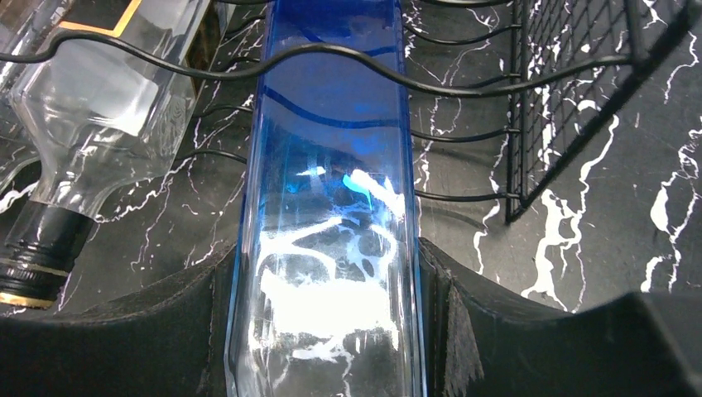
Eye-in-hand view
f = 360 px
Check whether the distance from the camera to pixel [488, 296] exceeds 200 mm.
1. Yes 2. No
2
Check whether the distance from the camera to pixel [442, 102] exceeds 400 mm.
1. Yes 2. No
2
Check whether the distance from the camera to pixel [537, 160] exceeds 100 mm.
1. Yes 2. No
1
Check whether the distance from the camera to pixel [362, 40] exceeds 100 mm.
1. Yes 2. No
1
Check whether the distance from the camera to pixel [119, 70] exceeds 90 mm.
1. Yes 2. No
1
